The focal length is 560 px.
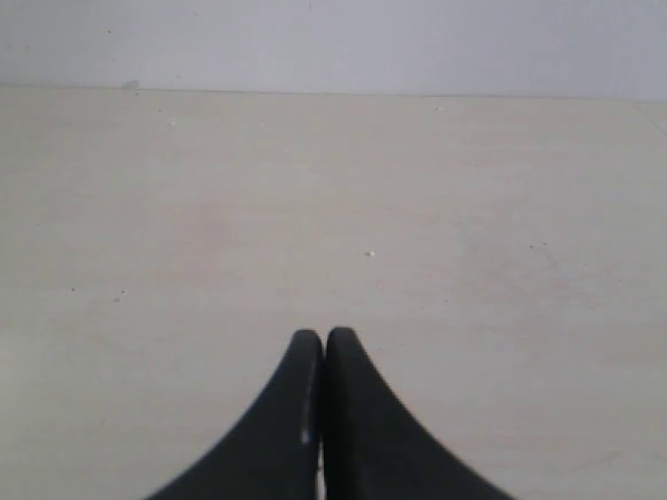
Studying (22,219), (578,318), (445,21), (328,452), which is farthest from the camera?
(445,21)

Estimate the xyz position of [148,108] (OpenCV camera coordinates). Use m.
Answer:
(-0.207, -0.159, 0.625)

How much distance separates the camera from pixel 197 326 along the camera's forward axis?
365 millimetres

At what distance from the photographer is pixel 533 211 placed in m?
0.488

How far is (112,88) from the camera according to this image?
65.8 cm

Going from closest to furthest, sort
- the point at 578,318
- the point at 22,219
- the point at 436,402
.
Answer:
the point at 436,402 → the point at 578,318 → the point at 22,219

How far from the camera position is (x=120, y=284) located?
15.46 inches

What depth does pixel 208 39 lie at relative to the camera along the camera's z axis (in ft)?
2.042

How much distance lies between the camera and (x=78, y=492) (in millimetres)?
276

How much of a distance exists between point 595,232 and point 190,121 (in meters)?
0.413

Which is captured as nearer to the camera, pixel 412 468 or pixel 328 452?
pixel 412 468

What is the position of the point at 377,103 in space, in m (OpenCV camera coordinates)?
(0.053, -0.175, 0.662)

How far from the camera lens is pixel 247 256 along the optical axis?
422mm

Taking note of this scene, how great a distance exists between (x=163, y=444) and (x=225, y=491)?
25.7cm

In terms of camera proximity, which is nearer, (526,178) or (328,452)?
(328,452)

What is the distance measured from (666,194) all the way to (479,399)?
1.060 ft

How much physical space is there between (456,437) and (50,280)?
0.286 m

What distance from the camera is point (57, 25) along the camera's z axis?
0.605 meters

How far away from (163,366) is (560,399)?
0.231 meters

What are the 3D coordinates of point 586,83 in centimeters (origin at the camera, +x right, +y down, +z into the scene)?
(30.6, -20.2, 67.8)

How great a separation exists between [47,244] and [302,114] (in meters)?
0.312

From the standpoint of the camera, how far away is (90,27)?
609 millimetres

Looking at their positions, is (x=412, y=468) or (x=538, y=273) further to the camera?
(x=538, y=273)
